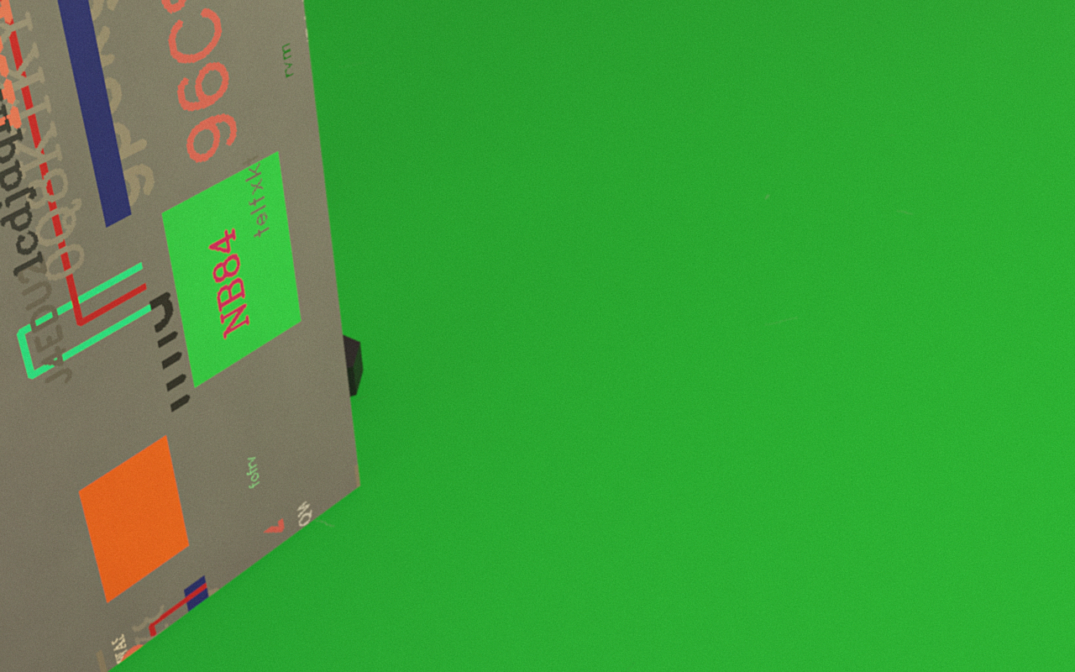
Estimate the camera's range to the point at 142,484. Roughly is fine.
14 inches
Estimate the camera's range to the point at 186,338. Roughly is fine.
13 inches
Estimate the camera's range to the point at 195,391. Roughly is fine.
14 inches
